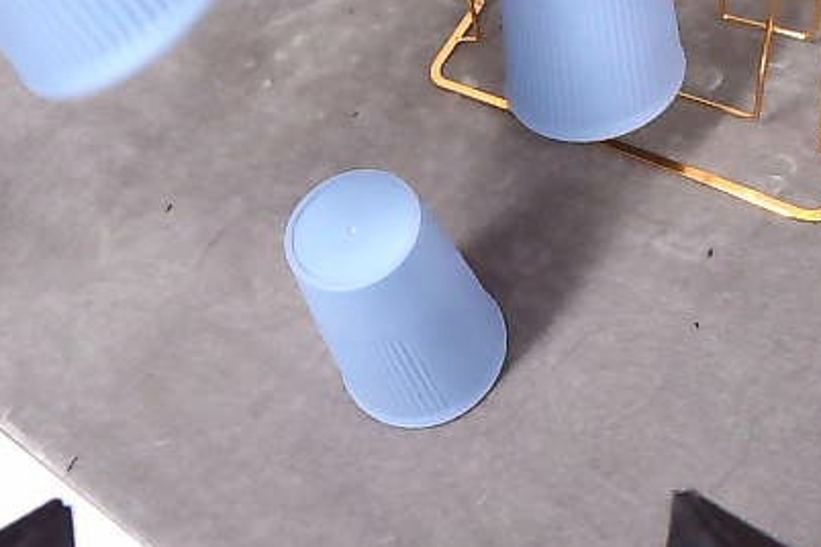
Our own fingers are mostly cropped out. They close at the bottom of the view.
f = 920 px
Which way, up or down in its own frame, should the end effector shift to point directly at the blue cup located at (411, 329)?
down
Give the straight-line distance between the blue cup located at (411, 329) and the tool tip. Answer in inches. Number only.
10
